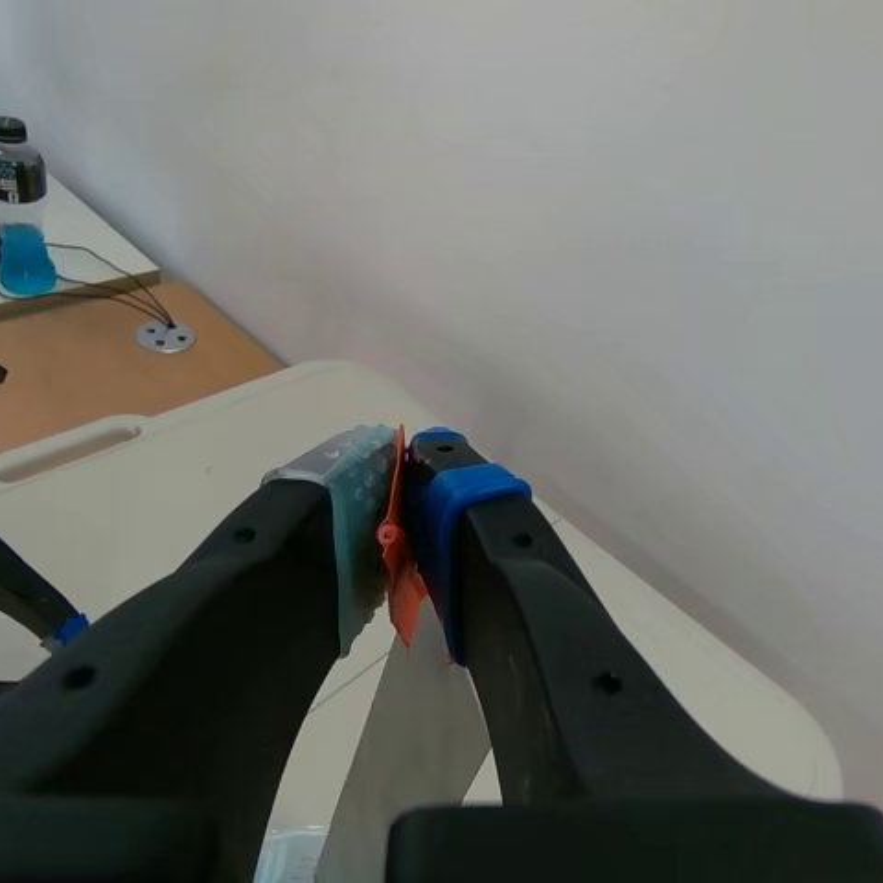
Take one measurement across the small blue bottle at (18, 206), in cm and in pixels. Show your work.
Real size: about 22.6 cm
Opposite edges: (4, 117), (33, 295)
Size in pixels = sqrt((33 - 4)^2 + (295 - 117)^2) = 180 px
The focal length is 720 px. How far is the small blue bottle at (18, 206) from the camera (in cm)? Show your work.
Depth = focal length * real size / size in pixels = 720 * 22.6 / 180 = 90.4 cm
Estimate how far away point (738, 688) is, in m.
0.510
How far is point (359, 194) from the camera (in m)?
0.802
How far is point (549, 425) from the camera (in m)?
0.756
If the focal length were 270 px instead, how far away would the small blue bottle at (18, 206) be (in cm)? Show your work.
Depth = focal length * real size / size in pixels = 270 * 22.6 / 180 = 33.9 cm
